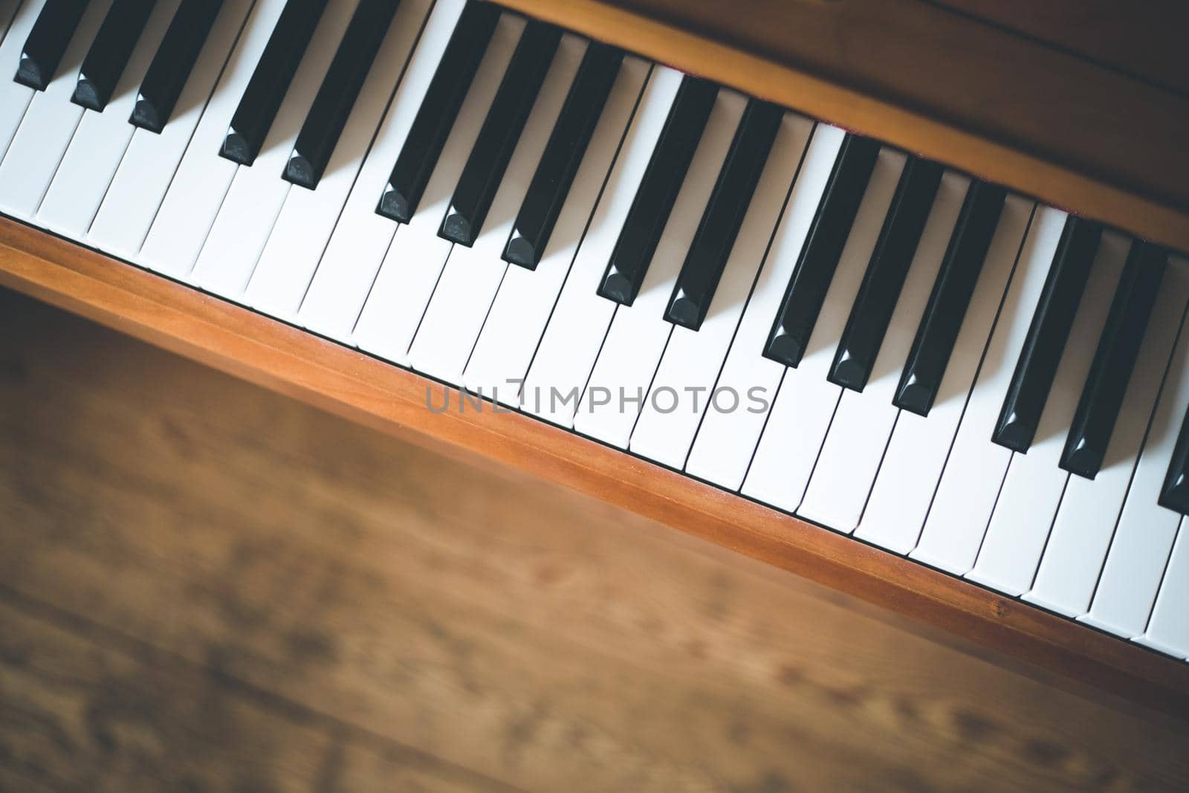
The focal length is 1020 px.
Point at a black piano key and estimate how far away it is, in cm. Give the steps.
Location: (1046, 334)
Edges: (1011, 448), (1087, 220)
Span in pixels = sqrt((1087 - 1011)^2 + (448 - 220)^2) = 240 px
True span: about 9.5 cm
Distance = focal length * true span / span in pixels = 1020 * 9.5 / 240 = 40.4 cm
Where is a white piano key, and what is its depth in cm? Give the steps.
Location: (811, 380)
Edges: (768, 502), (893, 152)
Span in pixels = sqrt((893 - 768)^2 + (502 - 152)^2) = 372 px
True span: about 14.6 cm
Distance = focal length * true span / span in pixels = 1020 * 14.6 / 372 = 40.0 cm
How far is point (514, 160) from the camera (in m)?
0.41
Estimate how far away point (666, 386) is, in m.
0.40
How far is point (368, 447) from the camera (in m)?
0.50
